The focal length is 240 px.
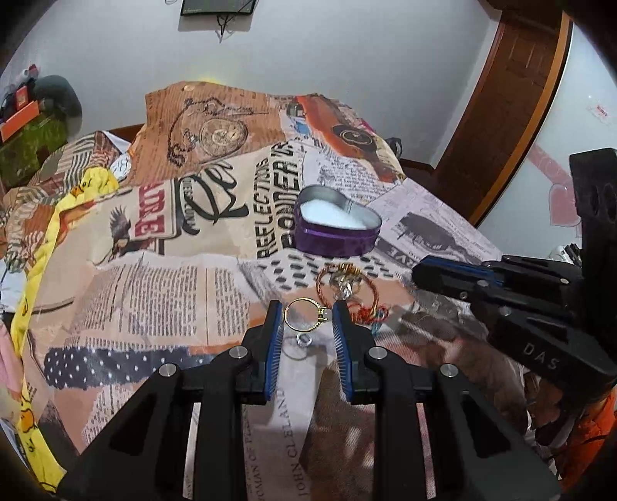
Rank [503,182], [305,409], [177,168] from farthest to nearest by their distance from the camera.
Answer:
1. [503,182]
2. [177,168]
3. [305,409]

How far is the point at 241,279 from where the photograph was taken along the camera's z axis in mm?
202

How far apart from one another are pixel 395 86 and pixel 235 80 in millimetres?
1146

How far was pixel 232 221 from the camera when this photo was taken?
0.267m

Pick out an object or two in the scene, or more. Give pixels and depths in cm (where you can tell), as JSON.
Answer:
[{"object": "open heart-shaped purple tin", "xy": [336, 227], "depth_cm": 22.1}, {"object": "bed", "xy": [154, 293], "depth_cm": 16.7}, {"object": "small silver ring", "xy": [303, 340]}, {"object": "gold ring", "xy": [304, 315]}, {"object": "copper twisted-wire bangle", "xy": [347, 287]}]

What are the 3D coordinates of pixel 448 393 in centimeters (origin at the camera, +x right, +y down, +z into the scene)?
(4.4, 4.6, 5.5)

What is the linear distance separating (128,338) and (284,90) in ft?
5.107

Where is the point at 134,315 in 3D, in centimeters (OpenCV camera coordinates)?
(-14.4, 5.5, 15.0)

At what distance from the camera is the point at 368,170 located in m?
0.423

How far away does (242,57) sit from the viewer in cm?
100.8

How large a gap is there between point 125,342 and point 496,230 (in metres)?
1.462

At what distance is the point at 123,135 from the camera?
2.053ft

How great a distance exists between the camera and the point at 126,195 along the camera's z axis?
0.245 meters

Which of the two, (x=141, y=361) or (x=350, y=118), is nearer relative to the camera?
(x=141, y=361)

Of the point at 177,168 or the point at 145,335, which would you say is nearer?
the point at 145,335

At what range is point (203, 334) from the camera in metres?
0.161

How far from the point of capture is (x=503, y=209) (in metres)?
0.949

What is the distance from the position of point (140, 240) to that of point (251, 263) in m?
0.131
